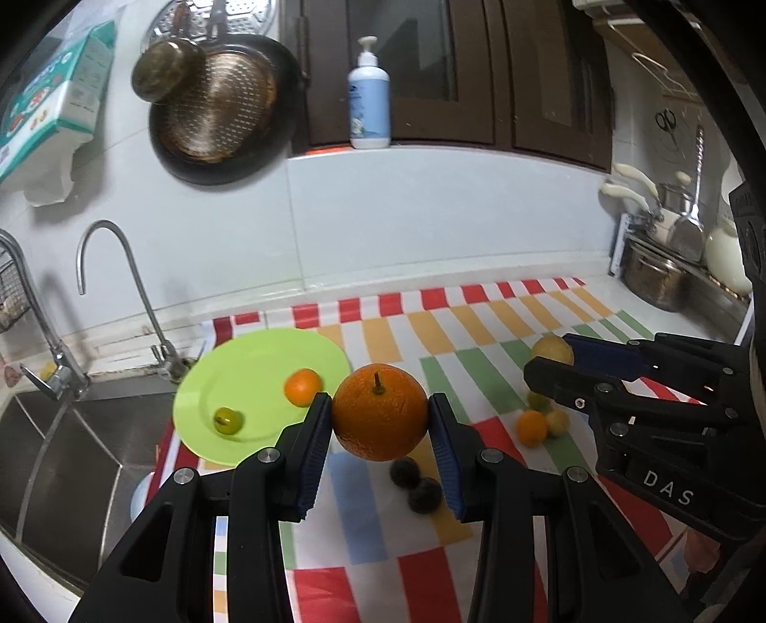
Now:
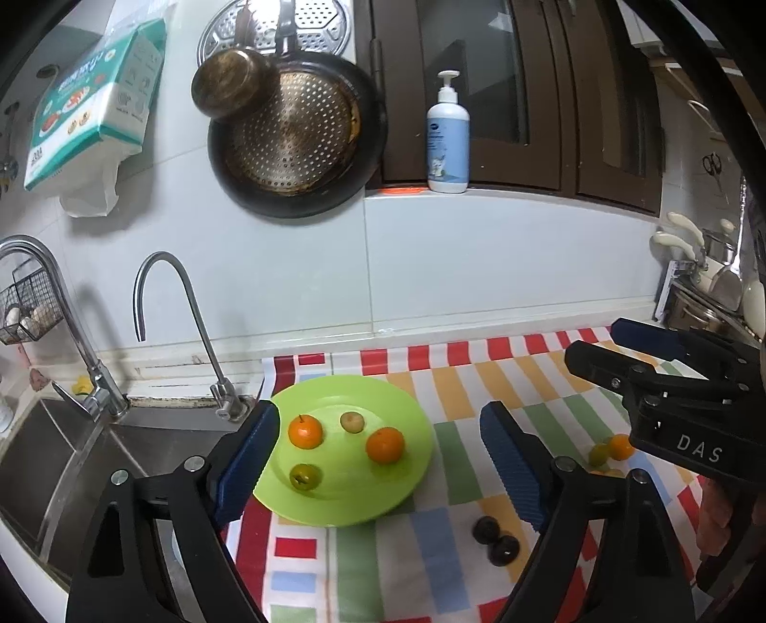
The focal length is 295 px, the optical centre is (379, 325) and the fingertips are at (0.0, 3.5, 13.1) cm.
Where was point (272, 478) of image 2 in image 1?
[200, 425]
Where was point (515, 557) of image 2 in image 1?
[437, 503]
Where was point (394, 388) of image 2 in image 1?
[323, 339]
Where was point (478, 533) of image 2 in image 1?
[396, 475]
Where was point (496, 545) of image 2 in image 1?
[415, 487]
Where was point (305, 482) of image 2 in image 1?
[226, 425]
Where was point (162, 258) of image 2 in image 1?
[103, 225]
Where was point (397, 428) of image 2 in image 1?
[314, 370]
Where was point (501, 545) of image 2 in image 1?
[420, 487]
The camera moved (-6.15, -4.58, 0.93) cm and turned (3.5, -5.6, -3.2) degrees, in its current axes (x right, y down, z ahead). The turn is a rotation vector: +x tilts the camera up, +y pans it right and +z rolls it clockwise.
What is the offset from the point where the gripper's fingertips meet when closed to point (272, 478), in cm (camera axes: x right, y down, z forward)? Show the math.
Match in image 1: (200, 425)
Lens distortion: too large to triangulate
Depth by eye ~ 26.7 cm
Right of the camera ~ -11.3 cm
Down from the camera ~ 16.1 cm
Offset = (right, down, depth) - fingertips = (-11.3, 16.1, 26.7) - (0.0, 3.5, 13.1) = (-11.3, 12.6, 13.6) cm
Between the fingers? no
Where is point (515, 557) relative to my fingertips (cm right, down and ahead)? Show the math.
Match in image 1: (437, 503)
Lens distortion: too large to triangulate
Depth by eye ~ 17.4 cm
Right of the camera ~ 11.6 cm
Down from the camera ~ 19.9 cm
Offset = (right, down, depth) - fingertips = (11.6, 19.9, 17.4) - (0.0, 3.5, 13.1) = (11.6, 16.4, 4.3) cm
Between the fingers? no
